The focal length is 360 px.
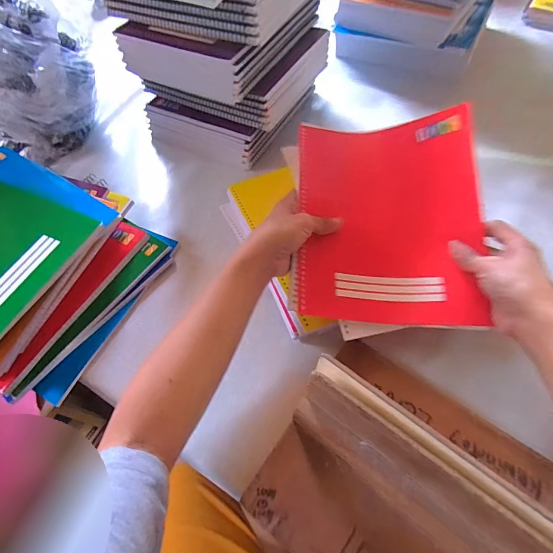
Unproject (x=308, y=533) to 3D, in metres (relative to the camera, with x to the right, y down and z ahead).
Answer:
(0.025, 0.219, 0.311)

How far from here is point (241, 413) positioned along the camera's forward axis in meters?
0.39

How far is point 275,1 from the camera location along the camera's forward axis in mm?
431

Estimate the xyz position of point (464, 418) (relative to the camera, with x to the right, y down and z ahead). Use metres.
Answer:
(0.177, 0.136, 0.361)

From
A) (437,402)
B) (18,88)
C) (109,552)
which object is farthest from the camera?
(18,88)

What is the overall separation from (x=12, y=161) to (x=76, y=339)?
11.53 inches

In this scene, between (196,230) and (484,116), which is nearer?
(196,230)

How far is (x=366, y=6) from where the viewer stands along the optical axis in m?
0.66

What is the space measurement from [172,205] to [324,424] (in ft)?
1.23

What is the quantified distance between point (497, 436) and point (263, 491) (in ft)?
0.74

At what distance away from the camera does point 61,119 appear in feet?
1.77

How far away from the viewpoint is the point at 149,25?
48.2 cm

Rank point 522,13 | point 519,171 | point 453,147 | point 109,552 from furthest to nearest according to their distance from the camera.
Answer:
point 522,13
point 519,171
point 453,147
point 109,552

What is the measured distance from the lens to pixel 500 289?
0.34 m

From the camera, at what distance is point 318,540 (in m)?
0.31

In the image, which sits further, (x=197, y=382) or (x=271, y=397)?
(x=271, y=397)

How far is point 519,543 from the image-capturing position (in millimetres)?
238

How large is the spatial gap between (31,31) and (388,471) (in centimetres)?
68.4

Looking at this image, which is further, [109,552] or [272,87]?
[272,87]

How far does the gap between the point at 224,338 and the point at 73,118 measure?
478 mm

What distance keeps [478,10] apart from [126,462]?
2.875 ft

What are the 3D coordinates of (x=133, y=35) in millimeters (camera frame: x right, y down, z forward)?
(-203, -339, 487)

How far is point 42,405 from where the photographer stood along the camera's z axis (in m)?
0.77
